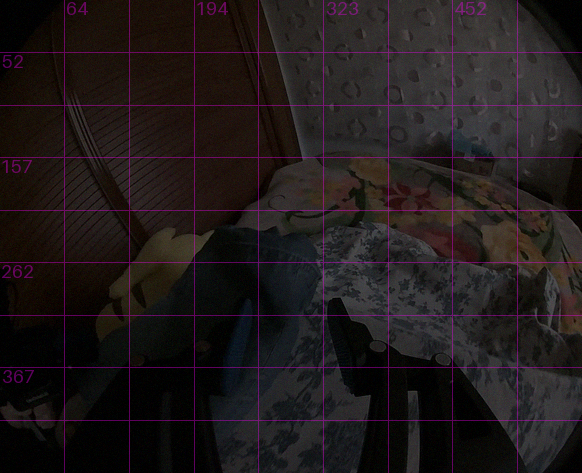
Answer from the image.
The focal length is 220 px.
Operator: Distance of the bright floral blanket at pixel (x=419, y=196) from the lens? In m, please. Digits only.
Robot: 0.709
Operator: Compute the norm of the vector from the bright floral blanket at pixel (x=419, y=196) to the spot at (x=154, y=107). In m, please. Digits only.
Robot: 0.918
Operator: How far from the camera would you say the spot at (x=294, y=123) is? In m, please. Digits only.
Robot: 1.763
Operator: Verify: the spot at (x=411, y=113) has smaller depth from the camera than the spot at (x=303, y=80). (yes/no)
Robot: Yes
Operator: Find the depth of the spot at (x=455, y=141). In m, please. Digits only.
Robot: 1.081
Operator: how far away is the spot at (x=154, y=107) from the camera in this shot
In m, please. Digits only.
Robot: 0.450
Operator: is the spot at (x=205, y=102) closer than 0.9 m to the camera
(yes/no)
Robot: Yes
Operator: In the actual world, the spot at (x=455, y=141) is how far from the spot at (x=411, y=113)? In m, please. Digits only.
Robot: 0.372
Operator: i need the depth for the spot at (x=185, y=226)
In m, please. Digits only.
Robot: 0.662
